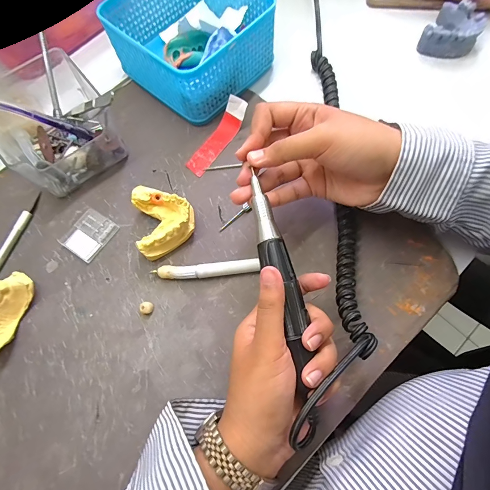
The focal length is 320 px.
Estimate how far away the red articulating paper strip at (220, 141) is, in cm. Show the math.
Edge pixels: (243, 99), (195, 174)
Actual size ≈ 8.9 cm
Size in the image = sqrt((243 - 195)^2 + (174 - 99)^2) = 89 px
Distance = focal length * actual size / size in the image = 320 * 8.9 / 89 = 32.0 cm
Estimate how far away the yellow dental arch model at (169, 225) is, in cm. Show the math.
Edge pixels: (152, 188), (152, 261)
Actual size ≈ 6.7 cm
Size in the image = 261 - 188 = 73 px
Distance = focal length * actual size / size in the image = 320 * 6.7 / 73 = 29.4 cm
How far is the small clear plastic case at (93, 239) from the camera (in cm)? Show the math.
Edge pixels: (105, 216), (73, 254)
Actual size ≈ 4.6 cm
Size in the image = sqrt((105 - 73)^2 + (254 - 216)^2) = 50 px
Distance = focal length * actual size / size in the image = 320 * 4.6 / 50 = 29.4 cm
